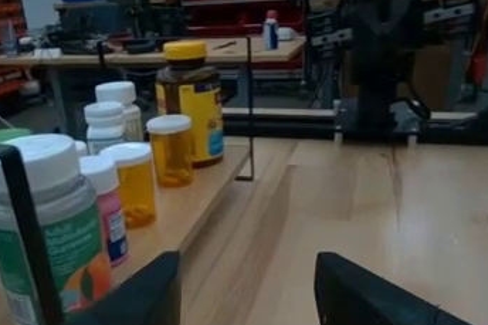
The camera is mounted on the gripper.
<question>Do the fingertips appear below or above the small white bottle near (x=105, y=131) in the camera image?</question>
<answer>Below.</answer>
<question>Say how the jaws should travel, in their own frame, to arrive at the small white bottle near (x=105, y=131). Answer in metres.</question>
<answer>0.122 m left; 0.040 m down; 0.364 m forward.</answer>
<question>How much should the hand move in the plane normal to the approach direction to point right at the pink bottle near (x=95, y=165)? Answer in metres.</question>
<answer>0.096 m left; 0.035 m down.</answer>
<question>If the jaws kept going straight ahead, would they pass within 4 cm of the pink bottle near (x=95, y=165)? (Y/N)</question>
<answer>N.</answer>
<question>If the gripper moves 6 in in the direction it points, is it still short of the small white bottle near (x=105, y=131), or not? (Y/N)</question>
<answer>Y.</answer>
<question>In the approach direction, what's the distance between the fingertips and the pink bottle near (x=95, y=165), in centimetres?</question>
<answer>22.1 cm.</answer>
